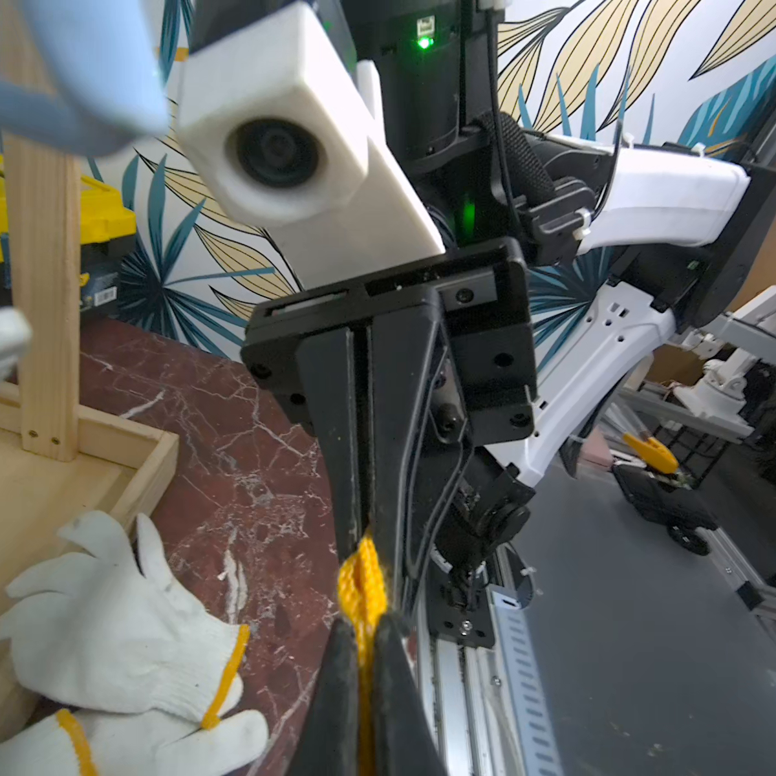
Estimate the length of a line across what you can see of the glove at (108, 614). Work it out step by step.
Physical size ≈ 17.3 cm
Edge pixels: (28, 569), (232, 684)
Size in the image = √((232 − 28)² + (684 − 569)²) = 234 px
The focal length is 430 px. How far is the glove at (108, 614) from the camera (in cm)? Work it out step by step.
Distance from the camera = focal length × physical size / size in the image = 430 × 17.3 / 234 = 31.8 cm
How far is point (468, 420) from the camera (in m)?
0.16
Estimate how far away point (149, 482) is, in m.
0.41
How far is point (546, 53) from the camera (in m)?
0.54
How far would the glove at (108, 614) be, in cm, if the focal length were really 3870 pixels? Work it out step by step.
Distance from the camera = focal length × physical size / size in the image = 3870 × 17.3 / 234 = 286.1 cm
